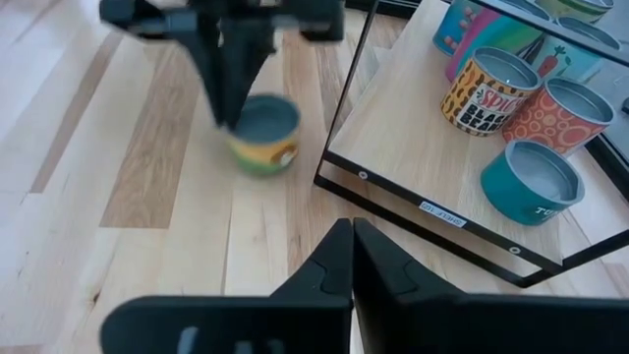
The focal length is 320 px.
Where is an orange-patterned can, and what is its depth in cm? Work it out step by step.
Position in the image: (564, 116)
Edges: (531, 97), (580, 144)
Span in pixels = sqrt((580 - 531)^2 + (144 - 97)^2) = 68 px
True span: about 5.9 cm
Distance = focal length * true span / span in pixels = 320 * 5.9 / 68 = 27.8 cm
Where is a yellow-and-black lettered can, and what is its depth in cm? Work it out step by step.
Position in the image: (486, 92)
Edges: (460, 129), (516, 56)
Span in pixels = sqrt((516 - 460)^2 + (129 - 56)^2) = 92 px
True span: about 8.6 cm
Distance = focal length * true span / span in pixels = 320 * 8.6 / 92 = 29.9 cm
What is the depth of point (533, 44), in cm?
32.1
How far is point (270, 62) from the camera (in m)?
0.400
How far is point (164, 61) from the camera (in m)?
0.358
